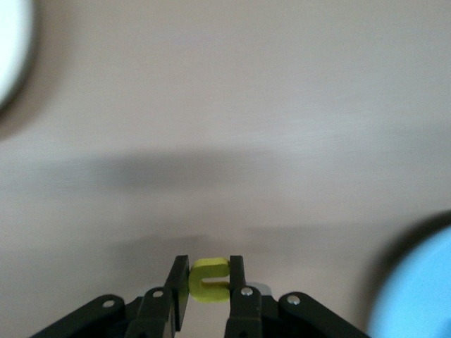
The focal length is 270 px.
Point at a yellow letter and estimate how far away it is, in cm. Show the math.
Position in the image: (196, 281)
Opposite edges: (209, 258), (209, 302)
Apparent size = 302 - 258 = 44 px
Physical size ~ 2.4 cm
Distance from the camera = focal length * physical size / apparent size = 270 * 2.4 / 44 = 14.7 cm
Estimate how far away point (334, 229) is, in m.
0.21
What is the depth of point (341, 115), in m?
0.21
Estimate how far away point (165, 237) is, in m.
0.22
